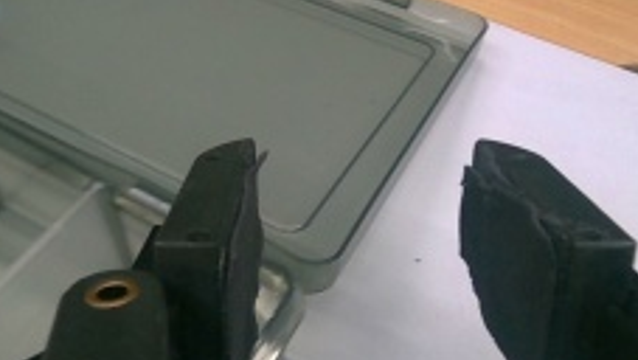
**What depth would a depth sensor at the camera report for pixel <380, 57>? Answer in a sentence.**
It's roughly 223 mm from the lens.

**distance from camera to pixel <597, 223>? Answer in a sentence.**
The depth is 73 mm.

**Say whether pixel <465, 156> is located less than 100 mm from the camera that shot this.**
No

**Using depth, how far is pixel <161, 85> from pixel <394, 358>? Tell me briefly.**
Roughly 116 mm in a straight line.

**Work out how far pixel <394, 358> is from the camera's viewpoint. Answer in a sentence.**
It's about 154 mm away.

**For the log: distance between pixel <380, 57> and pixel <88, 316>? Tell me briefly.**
Roughly 176 mm in a straight line.

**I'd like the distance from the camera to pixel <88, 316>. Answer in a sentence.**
I'd estimate 64 mm.

